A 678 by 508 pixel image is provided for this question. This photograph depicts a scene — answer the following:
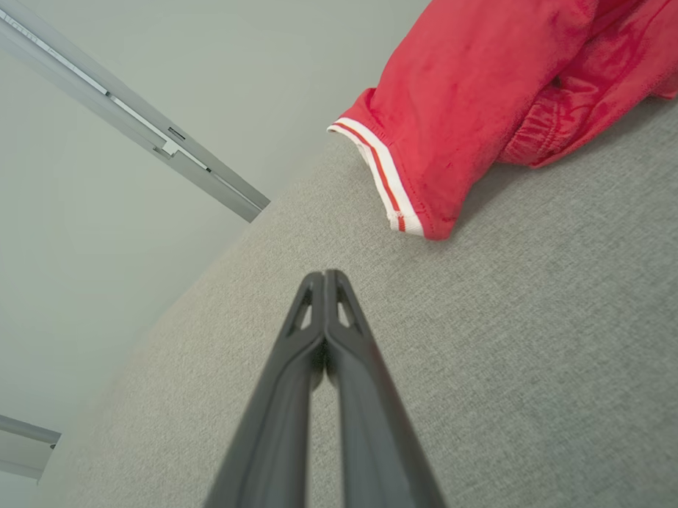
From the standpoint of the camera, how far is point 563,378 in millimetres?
147

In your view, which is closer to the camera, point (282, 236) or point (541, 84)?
point (541, 84)

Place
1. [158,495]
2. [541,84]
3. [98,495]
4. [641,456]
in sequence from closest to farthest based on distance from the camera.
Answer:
[641,456]
[541,84]
[158,495]
[98,495]

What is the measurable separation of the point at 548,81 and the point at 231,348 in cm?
28.8

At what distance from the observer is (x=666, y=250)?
145mm

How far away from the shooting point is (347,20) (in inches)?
25.71

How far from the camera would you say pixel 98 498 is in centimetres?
33.5

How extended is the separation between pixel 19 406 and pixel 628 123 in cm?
143.3

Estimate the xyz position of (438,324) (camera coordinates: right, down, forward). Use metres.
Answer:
(0.052, 0.037, 0.193)

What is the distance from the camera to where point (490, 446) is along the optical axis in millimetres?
152

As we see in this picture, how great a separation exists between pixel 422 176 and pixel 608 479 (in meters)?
0.150

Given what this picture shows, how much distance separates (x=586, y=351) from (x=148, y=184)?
0.785m

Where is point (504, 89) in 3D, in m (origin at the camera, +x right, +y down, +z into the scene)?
(0.085, -0.085, 0.192)

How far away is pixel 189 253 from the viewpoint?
0.835 meters

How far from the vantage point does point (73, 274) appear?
795 mm

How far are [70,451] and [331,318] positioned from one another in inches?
24.13

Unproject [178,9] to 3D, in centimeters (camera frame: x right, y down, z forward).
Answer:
(-27.2, -41.6, 58.7)

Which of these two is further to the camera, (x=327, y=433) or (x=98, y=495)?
(x=98, y=495)

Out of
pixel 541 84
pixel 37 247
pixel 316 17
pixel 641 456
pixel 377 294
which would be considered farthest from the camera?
pixel 37 247

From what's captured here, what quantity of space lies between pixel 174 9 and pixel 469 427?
0.730 m

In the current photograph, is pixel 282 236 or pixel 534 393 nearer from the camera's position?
pixel 534 393

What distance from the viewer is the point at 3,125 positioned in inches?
23.71

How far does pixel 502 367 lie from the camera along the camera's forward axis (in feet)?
0.535
